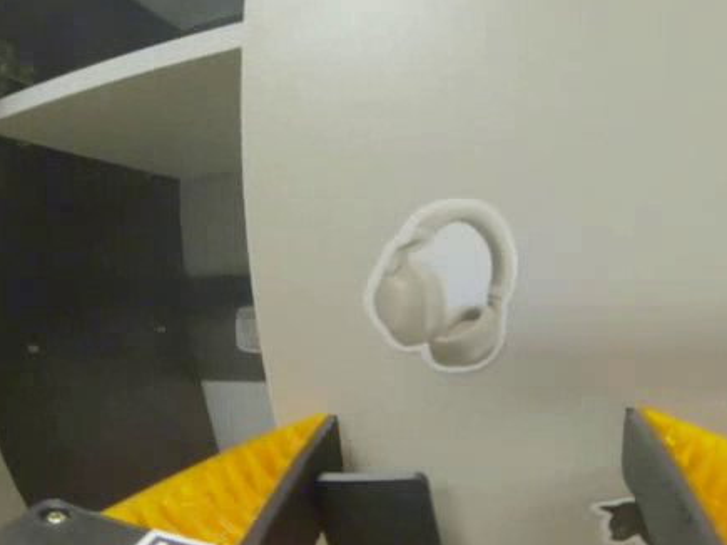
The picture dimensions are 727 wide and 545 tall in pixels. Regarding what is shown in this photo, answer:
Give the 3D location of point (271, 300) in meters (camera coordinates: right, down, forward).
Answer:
(-0.030, 0.010, 0.171)

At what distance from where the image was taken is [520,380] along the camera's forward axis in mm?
151

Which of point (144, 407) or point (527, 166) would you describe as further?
point (144, 407)

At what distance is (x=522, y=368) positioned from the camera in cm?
15.1

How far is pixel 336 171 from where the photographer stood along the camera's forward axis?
6.46 inches

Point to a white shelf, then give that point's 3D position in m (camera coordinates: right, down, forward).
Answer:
(124,101), at (-0.144, -0.105, 0.276)

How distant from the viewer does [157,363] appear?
18.23 inches

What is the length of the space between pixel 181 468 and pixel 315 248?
0.40 metres

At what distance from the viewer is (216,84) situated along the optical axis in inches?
10.45

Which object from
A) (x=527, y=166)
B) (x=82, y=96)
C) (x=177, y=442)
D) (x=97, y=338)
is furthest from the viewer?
(x=177, y=442)

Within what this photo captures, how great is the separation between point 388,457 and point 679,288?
0.353 ft

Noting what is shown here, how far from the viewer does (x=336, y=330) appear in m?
0.17

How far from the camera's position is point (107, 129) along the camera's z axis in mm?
328

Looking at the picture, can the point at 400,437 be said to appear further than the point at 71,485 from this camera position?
No

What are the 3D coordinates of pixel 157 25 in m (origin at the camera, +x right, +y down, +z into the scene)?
(-0.218, -0.262, 0.454)

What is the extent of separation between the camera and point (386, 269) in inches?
6.32

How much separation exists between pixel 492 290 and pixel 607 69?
0.281ft

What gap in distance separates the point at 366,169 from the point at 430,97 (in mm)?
32
